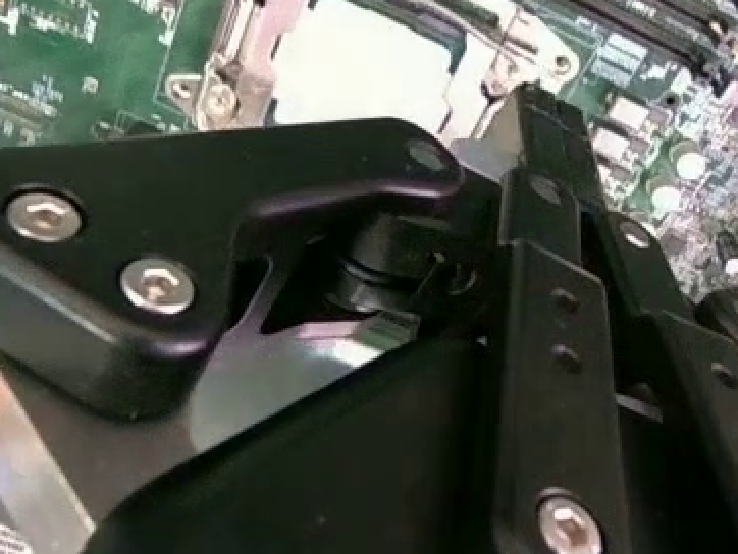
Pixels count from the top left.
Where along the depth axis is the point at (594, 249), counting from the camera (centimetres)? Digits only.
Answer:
11.9
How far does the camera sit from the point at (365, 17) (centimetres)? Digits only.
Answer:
20.6
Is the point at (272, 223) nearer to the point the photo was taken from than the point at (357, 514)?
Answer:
no
